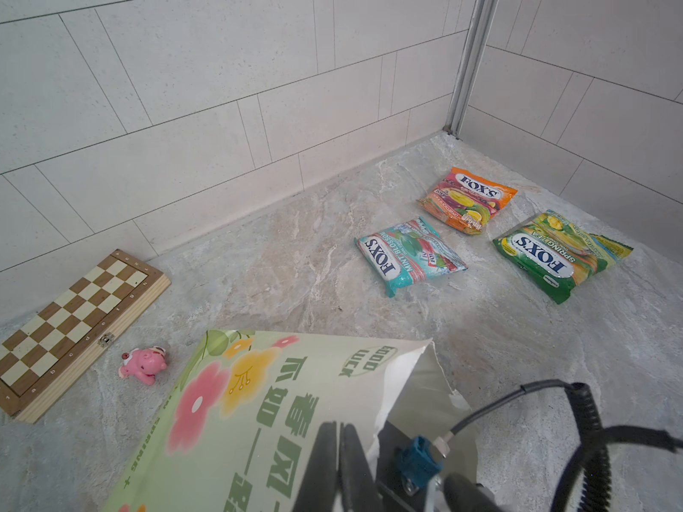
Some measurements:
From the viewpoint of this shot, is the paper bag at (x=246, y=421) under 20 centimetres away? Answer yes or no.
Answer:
Yes.
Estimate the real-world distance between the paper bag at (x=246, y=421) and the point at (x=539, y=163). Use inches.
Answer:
31.1 inches.
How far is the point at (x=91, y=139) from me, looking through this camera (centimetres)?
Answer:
40.7 centimetres.
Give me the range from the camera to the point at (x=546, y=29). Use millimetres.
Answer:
592 millimetres.
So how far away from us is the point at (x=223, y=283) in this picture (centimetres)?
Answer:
48.8 centimetres.
